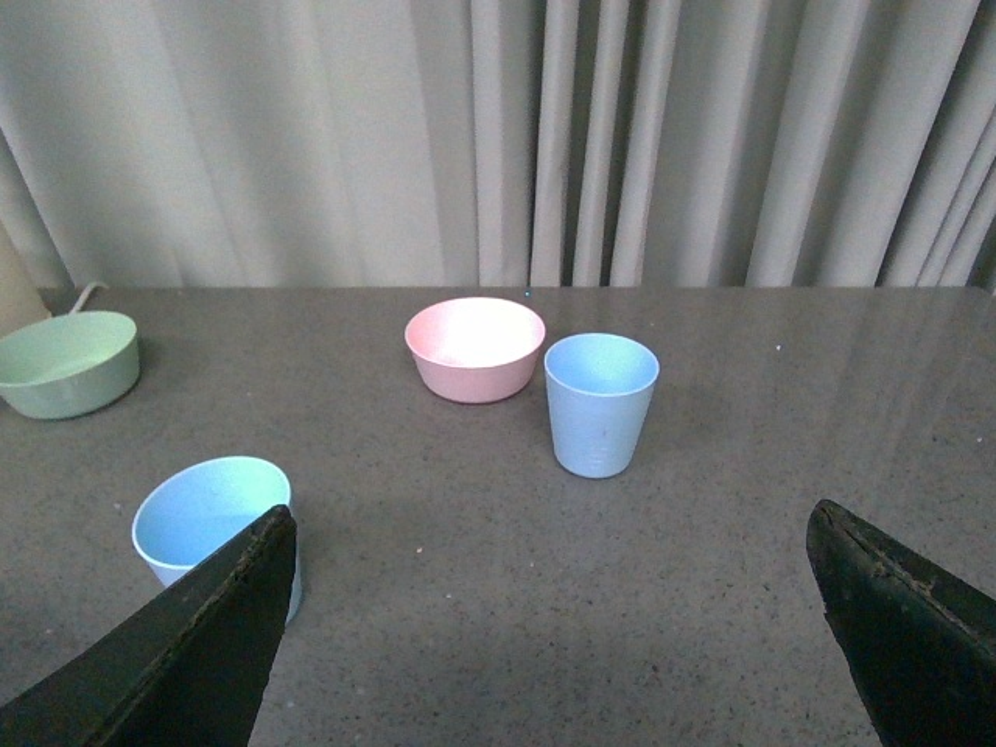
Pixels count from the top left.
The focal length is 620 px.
the cup at (x=599, y=374) major axis length	0.104m
the cup at (x=599, y=374) distance from lens	0.460m
the cup at (x=599, y=374) physical width	0.064m
the bowl at (x=475, y=346) range from camera	0.591m
